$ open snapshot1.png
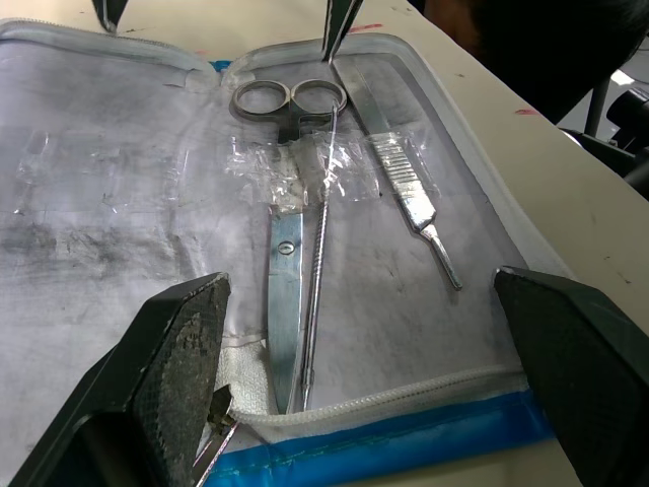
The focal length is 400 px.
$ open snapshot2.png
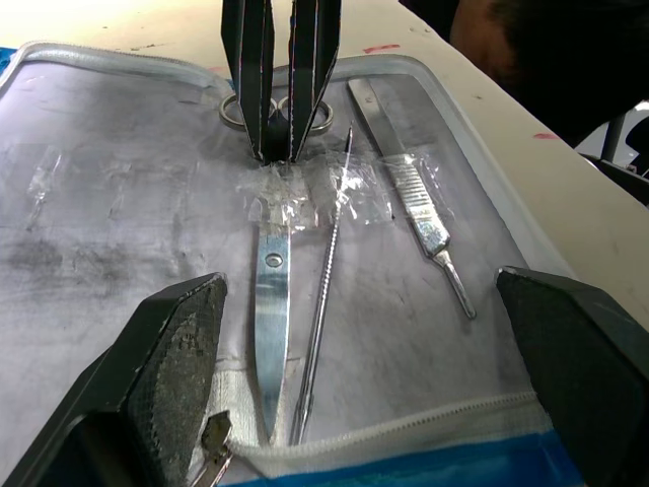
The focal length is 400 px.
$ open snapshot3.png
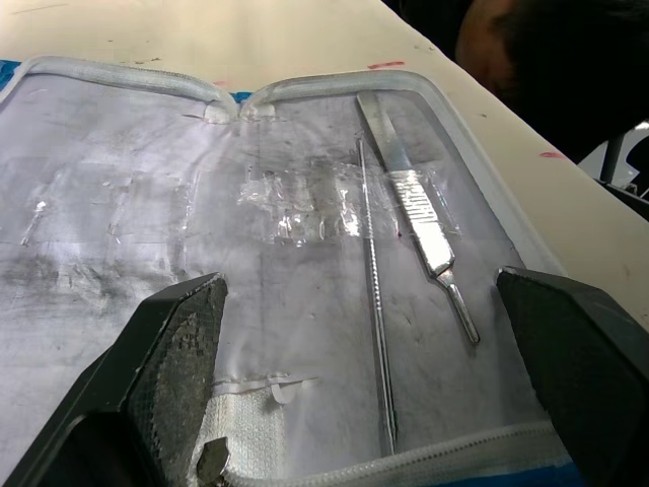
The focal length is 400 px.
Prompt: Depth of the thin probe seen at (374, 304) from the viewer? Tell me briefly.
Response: Looks like 97 millimeters.

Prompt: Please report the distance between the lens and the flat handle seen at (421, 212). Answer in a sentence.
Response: It's about 120 millimeters away.

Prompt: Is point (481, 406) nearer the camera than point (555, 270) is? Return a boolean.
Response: True

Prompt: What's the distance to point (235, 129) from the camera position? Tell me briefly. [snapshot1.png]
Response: Roughly 138 millimeters.

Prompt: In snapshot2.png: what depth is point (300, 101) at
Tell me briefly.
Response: 130 millimeters, roughly.

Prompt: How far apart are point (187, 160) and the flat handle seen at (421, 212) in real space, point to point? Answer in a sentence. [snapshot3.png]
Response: My estimate is 77 millimeters.

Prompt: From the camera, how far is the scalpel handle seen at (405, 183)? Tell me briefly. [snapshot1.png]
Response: 123 millimeters, roughly.

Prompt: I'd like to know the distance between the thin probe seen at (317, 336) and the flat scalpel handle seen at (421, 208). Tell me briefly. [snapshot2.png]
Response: Roughly 52 millimeters.

